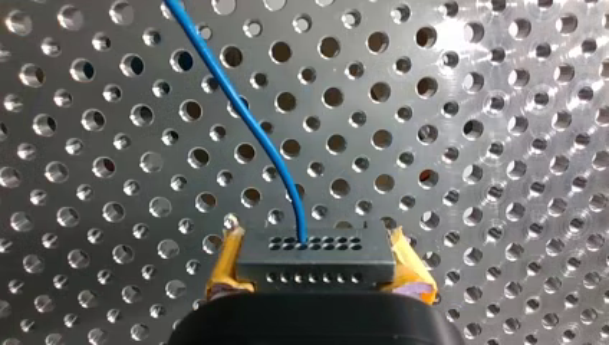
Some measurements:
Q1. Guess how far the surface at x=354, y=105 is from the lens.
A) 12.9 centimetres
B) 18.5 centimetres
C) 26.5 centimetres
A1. B

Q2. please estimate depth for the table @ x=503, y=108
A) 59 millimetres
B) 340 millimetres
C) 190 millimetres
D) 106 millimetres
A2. C

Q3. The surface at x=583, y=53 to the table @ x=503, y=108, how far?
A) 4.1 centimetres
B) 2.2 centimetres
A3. A

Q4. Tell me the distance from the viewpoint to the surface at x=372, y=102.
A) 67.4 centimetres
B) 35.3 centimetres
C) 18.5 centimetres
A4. C

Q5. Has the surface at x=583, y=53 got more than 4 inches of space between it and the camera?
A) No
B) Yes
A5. B

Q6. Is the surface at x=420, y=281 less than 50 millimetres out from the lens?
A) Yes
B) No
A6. B

